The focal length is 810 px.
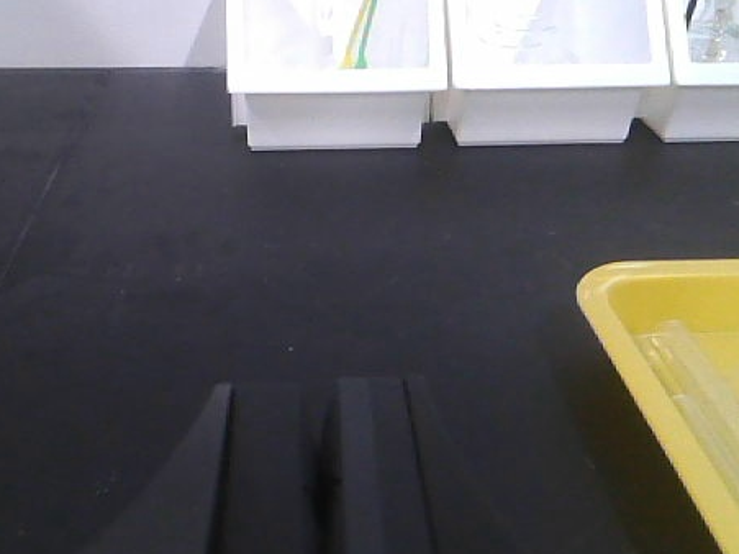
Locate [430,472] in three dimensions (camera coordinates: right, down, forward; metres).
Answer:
(0.007, 0.022, 0.093)

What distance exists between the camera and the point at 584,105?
2.003ft

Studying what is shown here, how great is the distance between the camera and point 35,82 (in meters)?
0.726

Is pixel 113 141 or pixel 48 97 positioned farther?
pixel 48 97

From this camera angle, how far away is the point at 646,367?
0.349 meters

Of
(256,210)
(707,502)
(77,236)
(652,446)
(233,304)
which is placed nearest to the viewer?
(707,502)

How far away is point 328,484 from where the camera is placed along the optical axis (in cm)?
9.2

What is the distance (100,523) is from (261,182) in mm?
301

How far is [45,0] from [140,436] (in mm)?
541

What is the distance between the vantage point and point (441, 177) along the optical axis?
0.575 meters

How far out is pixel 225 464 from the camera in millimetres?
93

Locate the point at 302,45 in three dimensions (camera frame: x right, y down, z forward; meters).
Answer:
(-0.061, -0.210, 0.722)

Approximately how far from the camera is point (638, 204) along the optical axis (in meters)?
0.551

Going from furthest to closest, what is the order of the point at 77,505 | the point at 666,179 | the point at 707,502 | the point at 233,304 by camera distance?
1. the point at 666,179
2. the point at 233,304
3. the point at 77,505
4. the point at 707,502

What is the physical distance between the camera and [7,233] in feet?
1.607

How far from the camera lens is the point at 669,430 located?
0.318 m

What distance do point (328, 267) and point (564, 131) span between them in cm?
25.5

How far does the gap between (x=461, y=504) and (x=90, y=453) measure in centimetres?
28.3

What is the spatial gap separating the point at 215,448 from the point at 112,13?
0.735 metres

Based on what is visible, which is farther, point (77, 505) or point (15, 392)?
point (15, 392)

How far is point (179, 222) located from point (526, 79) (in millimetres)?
264

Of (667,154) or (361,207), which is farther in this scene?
(667,154)

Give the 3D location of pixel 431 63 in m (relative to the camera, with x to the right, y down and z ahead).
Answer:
(0.044, -0.152, 0.574)
